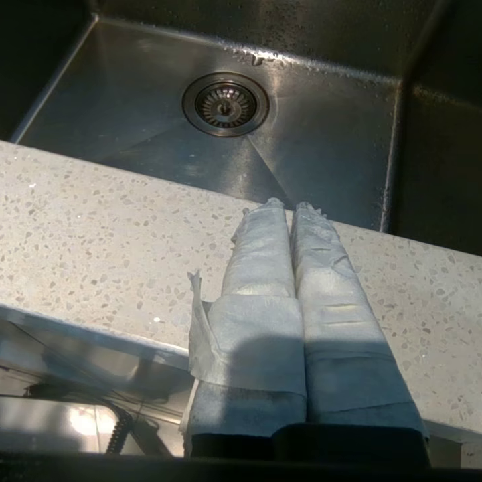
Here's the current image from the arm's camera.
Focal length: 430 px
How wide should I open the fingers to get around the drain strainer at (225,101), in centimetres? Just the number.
11.6
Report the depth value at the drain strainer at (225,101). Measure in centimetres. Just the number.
59.4
